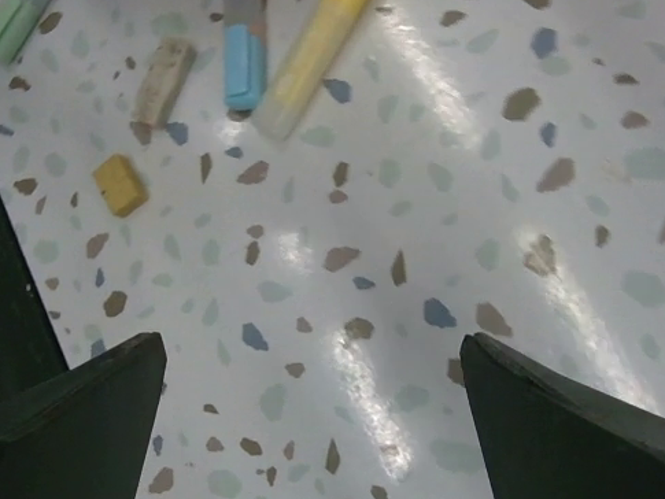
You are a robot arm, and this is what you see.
Query: Were the wrist camera rolled upside down about its lens axis, would the small tan cube located at (122, 191) show up to the left or right of the blue cap located at (244, 50)?
Result: right
Query: If the picture were rotated 270 degrees clockwise, would the small tan cube located at (122, 191) appear above or below the blue cap located at (244, 50)?
Result: below
Query: Using screen coordinates where y increases downward, is the dy needed to move a cursor from the small tan cube located at (122, 191) to the blue cap located at (244, 50) negative or positive?
Result: negative
